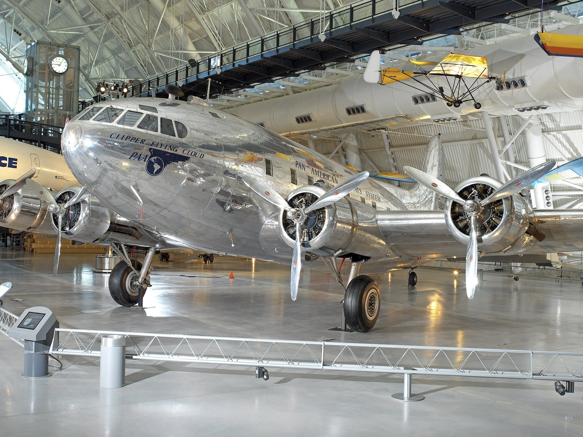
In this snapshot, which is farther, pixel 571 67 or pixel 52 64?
pixel 52 64

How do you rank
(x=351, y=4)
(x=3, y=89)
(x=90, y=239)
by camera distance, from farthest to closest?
(x=3, y=89) > (x=351, y=4) > (x=90, y=239)

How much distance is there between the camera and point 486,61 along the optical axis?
20.0 m

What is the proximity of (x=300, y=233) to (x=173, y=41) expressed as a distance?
108 feet

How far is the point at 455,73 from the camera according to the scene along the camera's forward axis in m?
20.5

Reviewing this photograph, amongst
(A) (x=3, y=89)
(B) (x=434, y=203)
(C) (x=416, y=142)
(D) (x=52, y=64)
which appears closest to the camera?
(B) (x=434, y=203)

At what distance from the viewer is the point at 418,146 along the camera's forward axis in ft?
122

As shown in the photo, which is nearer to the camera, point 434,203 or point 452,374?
point 452,374

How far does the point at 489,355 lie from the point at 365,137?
31.2 metres

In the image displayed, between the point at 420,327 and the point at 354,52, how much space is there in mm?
15344

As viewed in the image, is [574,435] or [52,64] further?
[52,64]

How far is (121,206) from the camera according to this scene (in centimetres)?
932

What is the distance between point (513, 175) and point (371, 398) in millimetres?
27522

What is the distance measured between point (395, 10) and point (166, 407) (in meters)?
17.9

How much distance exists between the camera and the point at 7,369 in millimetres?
7500

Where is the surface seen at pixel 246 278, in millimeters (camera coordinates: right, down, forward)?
(-2043, 2712, 24102)

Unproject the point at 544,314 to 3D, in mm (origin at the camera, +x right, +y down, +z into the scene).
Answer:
(6942, 2652, 14913)

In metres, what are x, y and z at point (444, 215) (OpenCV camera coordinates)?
(2.81, -0.05, 9.95)

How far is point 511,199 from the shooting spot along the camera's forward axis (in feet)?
30.6

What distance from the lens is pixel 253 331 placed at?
1111 cm

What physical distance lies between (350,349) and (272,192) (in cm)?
300

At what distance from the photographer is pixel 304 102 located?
103 feet

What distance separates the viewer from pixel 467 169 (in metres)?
35.7
